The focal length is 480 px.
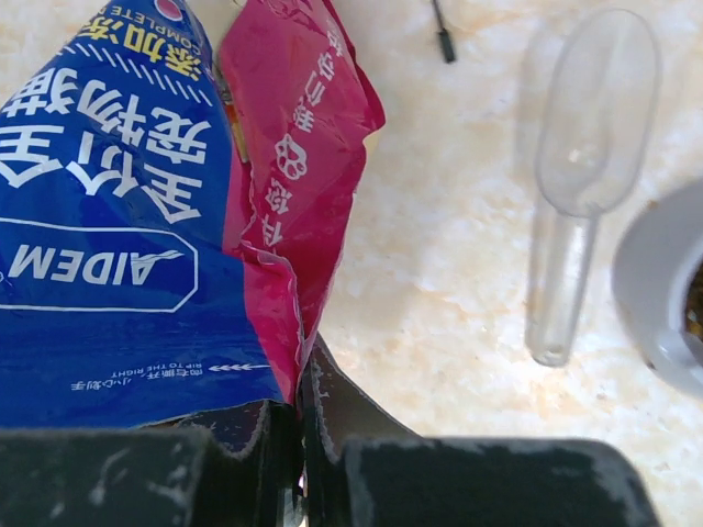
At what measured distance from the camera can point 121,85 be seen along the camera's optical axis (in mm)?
141

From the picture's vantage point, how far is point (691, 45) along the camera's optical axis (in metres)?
0.325

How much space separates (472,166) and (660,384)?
8.26 inches

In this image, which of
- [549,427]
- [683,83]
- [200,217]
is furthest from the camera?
[549,427]

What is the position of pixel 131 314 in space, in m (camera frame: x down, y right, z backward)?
(0.012, -0.051, -0.106)

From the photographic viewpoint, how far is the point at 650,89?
1.091ft

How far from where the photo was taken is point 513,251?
14.37 inches

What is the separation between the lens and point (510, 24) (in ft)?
1.114

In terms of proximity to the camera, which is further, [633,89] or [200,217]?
[633,89]

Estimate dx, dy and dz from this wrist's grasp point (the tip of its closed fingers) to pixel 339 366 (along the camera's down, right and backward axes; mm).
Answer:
(65, 7, -255)

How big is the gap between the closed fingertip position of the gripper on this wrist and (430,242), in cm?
24.2

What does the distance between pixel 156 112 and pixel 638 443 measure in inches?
15.84

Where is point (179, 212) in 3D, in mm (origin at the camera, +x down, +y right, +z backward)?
(-14, -47, -127)

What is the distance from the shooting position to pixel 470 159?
359mm

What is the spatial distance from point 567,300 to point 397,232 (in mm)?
134

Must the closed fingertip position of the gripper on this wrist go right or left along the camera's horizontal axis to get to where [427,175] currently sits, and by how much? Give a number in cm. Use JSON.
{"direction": "right", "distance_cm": 7.4}

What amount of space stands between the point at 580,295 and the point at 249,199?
30.0cm

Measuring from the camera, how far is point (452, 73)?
13.81 inches

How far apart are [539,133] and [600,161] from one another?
0.148ft

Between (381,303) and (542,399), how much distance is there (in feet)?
0.470

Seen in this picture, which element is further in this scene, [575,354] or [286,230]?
[575,354]

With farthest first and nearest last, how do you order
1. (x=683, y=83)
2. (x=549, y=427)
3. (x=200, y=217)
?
(x=549, y=427) → (x=683, y=83) → (x=200, y=217)

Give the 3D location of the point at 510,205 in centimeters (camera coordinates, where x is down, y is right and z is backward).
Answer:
(-4.2, 11.5, -36.0)

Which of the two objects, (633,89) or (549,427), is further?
(549,427)

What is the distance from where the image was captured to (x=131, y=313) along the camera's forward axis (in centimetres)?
10.6

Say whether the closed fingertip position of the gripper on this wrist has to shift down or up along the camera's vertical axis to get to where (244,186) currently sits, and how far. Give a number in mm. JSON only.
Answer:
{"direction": "up", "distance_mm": 45}

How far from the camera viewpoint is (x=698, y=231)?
0.300m
